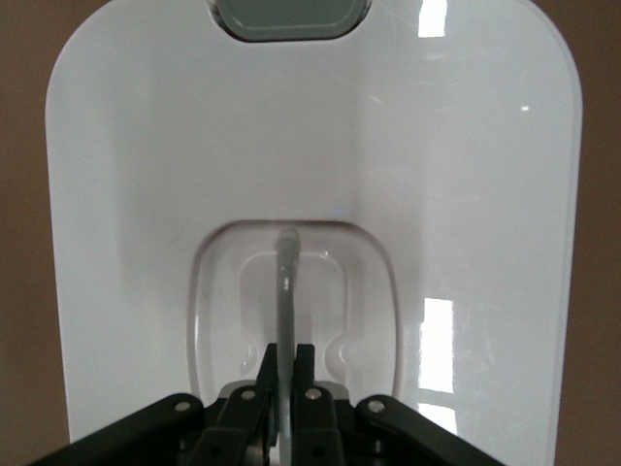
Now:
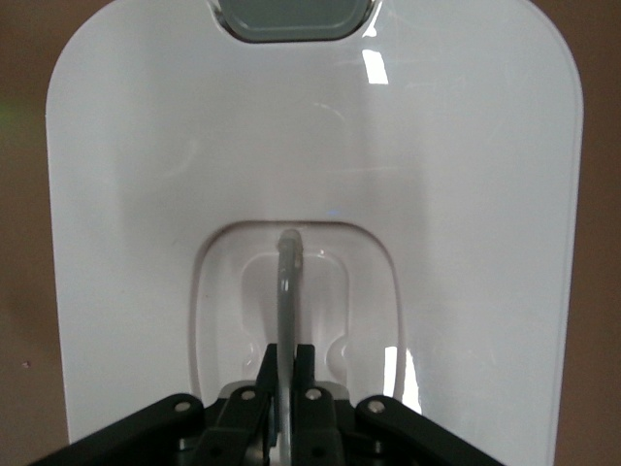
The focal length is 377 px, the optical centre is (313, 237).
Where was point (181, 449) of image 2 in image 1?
on the gripper
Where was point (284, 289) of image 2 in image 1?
moved
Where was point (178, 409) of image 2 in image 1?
on the gripper
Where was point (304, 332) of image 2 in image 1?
moved
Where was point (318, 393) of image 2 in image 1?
on the gripper
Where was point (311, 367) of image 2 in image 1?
on the gripper
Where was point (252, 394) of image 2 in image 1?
on the gripper
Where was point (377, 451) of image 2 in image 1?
on the gripper
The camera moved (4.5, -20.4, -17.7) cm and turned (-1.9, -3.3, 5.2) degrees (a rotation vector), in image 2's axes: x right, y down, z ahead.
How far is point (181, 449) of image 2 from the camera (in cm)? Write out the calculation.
In image 1: it moves with the camera, so can't triangulate
Estimated depth ≈ 10.7 cm
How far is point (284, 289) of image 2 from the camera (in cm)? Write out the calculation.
In image 1: it moved, so can't triangulate
Estimated depth ≈ 15.4 cm
